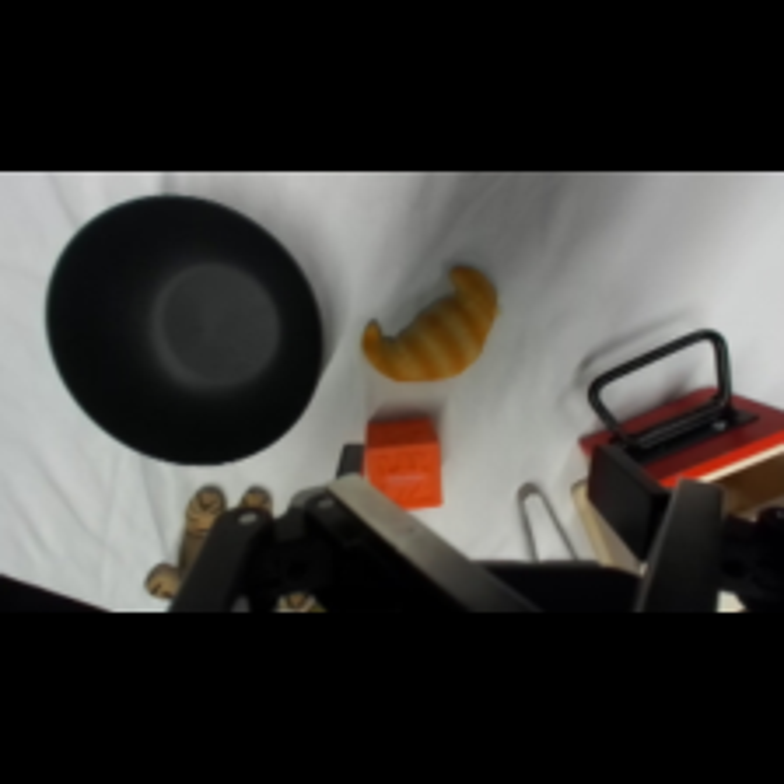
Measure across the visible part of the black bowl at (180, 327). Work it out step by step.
Actual size ≈ 17.4 cm
Edge pixels: (185, 201), (185, 463)
Size in the image = 463 - 201 = 262 px
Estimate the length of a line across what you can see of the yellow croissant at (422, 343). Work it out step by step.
Actual size ≈ 10.1 cm
Edge pixels: (383, 369), (494, 297)
Size in the image = √((494 - 383)² + (369 - 297)²) = 132 px
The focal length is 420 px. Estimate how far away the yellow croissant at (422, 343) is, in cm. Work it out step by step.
Distance = focal length · actual size / size in the image = 420 · 10.1 / 132 = 32.1 cm
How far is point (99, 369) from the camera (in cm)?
29.0
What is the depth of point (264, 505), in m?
0.37
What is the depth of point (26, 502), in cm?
36.7
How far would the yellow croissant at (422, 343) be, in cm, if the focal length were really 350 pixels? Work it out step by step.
Distance = focal length · actual size / size in the image = 350 · 10.1 / 132 = 26.8 cm
